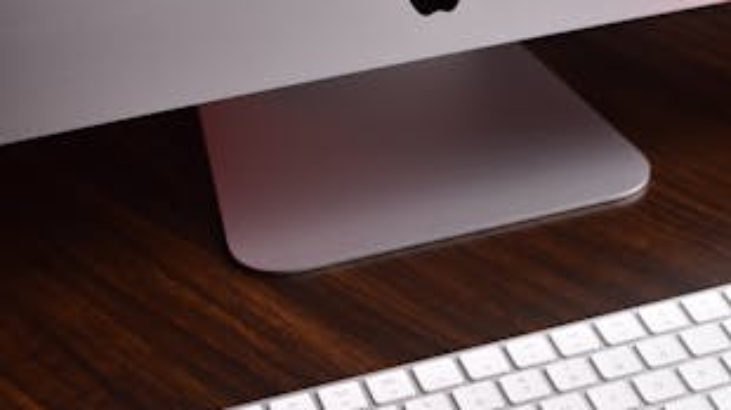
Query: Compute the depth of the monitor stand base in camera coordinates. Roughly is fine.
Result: 110 cm.
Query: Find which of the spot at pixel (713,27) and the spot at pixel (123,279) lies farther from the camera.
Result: The spot at pixel (713,27).
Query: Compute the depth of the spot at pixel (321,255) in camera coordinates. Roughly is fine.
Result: 105 cm.
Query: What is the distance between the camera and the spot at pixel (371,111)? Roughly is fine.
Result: 113 cm.
